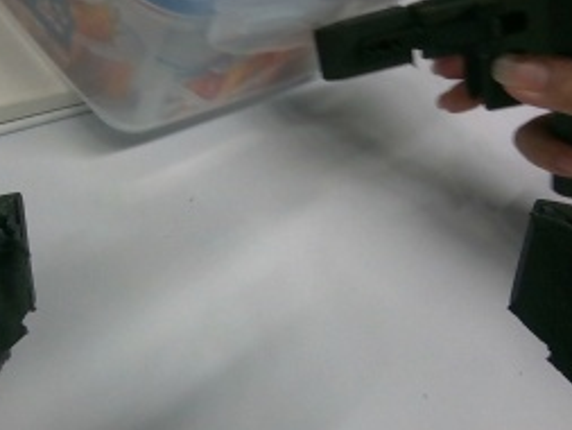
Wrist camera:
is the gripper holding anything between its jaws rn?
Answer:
no, it's empty
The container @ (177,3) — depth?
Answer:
~14.6 cm
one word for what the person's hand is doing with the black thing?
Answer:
holding
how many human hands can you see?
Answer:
just one
